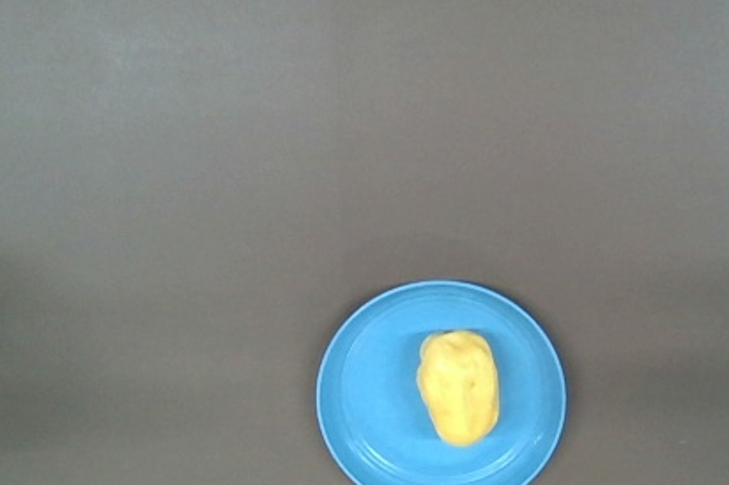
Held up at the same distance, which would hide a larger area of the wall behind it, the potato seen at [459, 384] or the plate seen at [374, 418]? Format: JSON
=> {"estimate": "the plate"}
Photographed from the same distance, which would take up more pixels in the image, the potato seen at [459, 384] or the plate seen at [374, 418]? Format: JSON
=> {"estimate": "the plate"}
